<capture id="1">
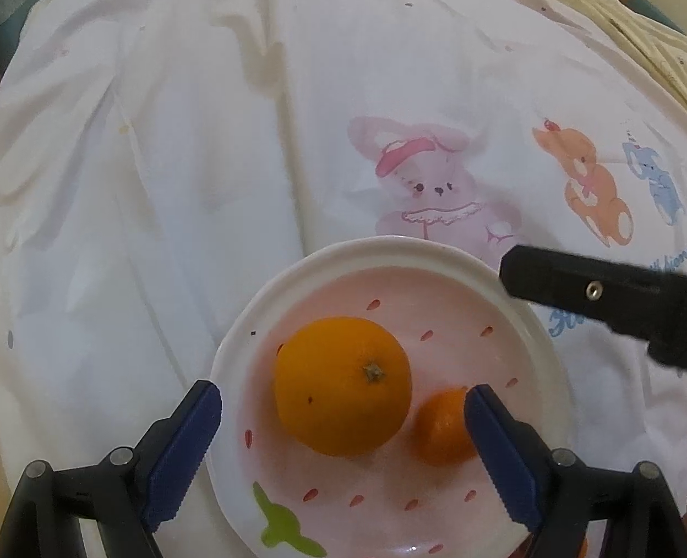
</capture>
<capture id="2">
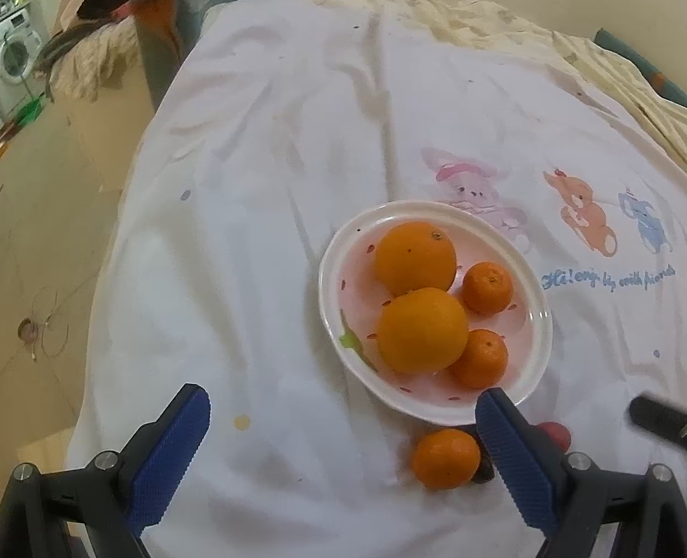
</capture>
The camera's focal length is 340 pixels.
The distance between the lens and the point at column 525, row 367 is 232 mm.
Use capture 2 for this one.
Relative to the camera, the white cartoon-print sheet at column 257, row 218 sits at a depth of 271 mm.
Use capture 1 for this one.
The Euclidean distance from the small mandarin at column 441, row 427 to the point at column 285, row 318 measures 97 mm.
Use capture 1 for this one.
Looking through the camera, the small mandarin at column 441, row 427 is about 156 mm away.
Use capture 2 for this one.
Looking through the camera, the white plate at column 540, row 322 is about 253 mm away.
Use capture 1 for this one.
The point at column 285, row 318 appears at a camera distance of 167 mm.
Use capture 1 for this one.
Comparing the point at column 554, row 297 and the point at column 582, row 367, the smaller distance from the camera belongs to the point at column 554, row 297.
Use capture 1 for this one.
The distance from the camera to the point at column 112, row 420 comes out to 129 mm.
